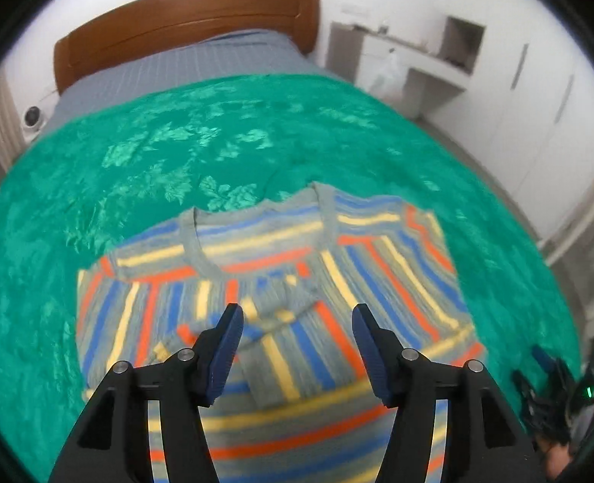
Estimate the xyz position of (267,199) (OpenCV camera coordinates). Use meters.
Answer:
(-0.033, -0.047, 0.261)

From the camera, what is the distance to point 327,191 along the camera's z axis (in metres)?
0.272

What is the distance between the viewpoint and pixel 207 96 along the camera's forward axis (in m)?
0.503

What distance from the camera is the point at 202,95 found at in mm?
516

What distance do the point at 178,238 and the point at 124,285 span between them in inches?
3.01

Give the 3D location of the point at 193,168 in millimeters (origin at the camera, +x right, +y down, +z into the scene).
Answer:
(-146, -104, 299)

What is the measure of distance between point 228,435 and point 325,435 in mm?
70

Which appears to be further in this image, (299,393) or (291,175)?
(291,175)

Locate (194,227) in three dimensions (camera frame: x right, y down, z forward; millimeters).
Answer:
(-109, -15, 232)

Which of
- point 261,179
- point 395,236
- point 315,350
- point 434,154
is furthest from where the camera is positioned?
point 434,154

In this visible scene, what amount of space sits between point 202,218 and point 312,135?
0.245 m

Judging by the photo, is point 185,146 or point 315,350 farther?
point 185,146

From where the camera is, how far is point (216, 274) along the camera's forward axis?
0.667 ft

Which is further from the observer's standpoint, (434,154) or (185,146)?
(434,154)

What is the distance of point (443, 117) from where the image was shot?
5.339 feet

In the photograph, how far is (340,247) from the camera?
0.231 metres

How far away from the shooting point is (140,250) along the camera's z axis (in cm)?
20.9

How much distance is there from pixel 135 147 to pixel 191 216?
0.257m

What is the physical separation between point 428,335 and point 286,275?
14.5 centimetres

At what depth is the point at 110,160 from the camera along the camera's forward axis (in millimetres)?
312

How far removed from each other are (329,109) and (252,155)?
254 millimetres

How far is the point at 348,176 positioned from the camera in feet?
1.017

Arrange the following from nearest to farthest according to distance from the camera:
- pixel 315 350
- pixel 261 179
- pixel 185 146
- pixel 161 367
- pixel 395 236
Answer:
pixel 161 367
pixel 315 350
pixel 395 236
pixel 261 179
pixel 185 146
